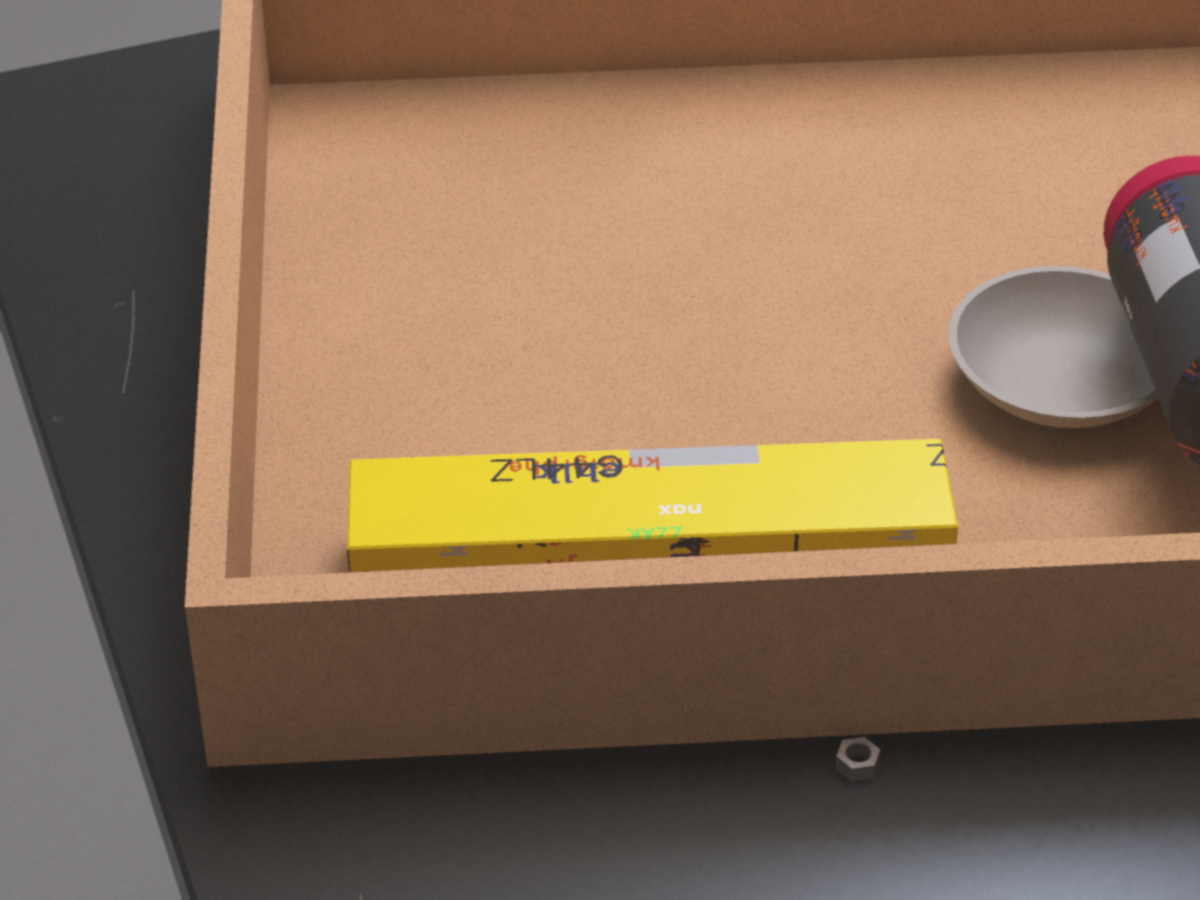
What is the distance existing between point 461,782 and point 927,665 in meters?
0.16

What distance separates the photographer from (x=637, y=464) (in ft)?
3.46

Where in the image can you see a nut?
(857, 750)

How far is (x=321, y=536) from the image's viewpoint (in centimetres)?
108.3

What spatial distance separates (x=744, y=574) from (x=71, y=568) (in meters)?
1.23

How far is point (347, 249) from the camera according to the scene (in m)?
1.21

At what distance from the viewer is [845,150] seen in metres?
1.25

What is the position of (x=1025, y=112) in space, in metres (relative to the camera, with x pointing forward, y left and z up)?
(1.272, -0.179, 0.142)

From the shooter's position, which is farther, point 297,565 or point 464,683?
point 297,565

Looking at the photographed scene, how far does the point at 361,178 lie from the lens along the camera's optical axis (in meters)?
1.24

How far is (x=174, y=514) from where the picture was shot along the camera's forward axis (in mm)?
1096

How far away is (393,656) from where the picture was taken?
3.199 feet

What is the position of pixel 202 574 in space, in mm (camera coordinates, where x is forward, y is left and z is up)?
(966, 127, -40)

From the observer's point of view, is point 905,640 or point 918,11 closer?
point 905,640

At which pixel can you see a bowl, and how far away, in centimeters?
(1051,347), 115.1 centimeters

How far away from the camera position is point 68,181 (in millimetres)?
1246

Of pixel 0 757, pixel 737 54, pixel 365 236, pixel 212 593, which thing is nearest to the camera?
pixel 212 593

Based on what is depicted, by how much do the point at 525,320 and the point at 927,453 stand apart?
7.53 inches

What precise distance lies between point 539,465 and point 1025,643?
0.18 m
